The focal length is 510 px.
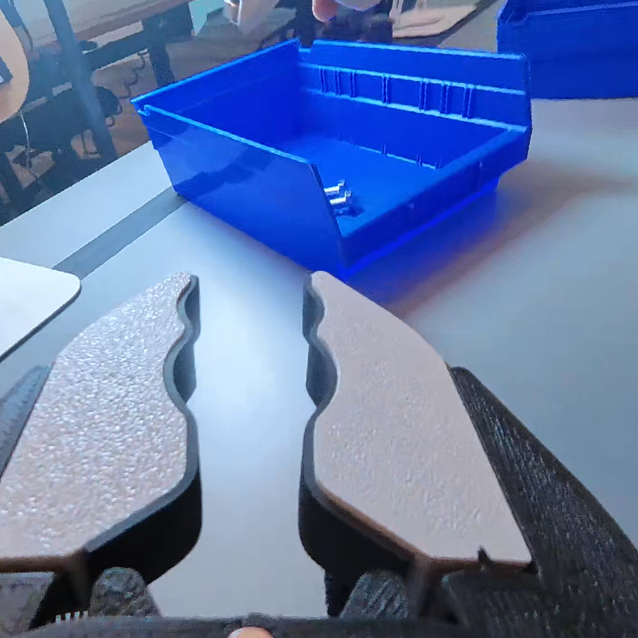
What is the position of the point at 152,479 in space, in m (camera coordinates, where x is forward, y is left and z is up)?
(0.070, 0.024, -0.023)

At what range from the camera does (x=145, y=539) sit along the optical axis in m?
0.066

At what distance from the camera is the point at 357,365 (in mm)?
97

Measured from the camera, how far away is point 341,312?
11.2 cm

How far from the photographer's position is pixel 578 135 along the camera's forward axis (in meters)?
0.531

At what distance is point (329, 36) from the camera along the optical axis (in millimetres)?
904

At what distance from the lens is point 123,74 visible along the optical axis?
3.151m

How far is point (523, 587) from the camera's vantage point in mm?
65

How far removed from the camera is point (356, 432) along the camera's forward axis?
0.082 metres

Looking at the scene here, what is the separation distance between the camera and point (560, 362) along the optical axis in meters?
0.309

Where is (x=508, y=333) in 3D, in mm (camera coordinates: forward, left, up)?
(330, -111, -9)
